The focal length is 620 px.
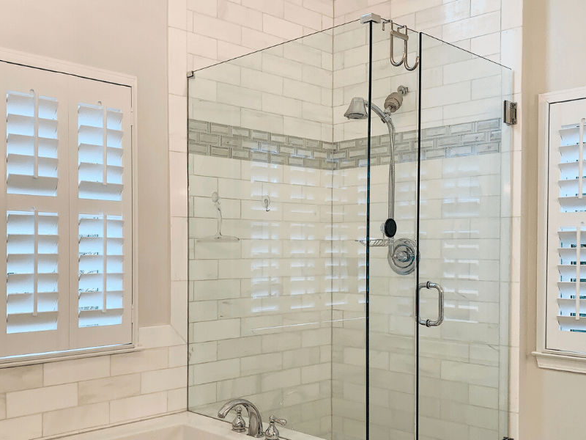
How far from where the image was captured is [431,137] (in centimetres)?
227

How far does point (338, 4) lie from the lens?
11.1 feet

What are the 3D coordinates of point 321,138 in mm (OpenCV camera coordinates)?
(101, -285, 2190)

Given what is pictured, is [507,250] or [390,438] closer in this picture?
[390,438]

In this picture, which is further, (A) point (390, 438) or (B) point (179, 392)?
(B) point (179, 392)

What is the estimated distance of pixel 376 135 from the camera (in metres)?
2.05

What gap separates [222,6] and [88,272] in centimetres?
138

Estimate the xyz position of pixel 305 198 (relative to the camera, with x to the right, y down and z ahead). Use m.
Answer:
(0.04, -0.08, 2.26)

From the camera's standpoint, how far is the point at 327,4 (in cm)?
338

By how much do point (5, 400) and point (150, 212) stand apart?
2.94 feet

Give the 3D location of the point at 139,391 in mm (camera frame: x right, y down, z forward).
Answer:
(-632, 707, 2507)

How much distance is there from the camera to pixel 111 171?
7.77ft

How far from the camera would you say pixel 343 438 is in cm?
214

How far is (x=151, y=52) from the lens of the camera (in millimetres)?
2563

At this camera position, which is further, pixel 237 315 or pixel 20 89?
pixel 237 315

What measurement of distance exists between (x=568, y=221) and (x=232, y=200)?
137cm

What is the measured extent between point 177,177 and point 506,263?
57.2 inches

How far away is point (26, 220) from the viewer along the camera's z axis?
212cm

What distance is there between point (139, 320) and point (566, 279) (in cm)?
175

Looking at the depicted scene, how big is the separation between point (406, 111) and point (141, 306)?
4.23ft

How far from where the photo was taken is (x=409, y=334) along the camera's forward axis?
2180 mm
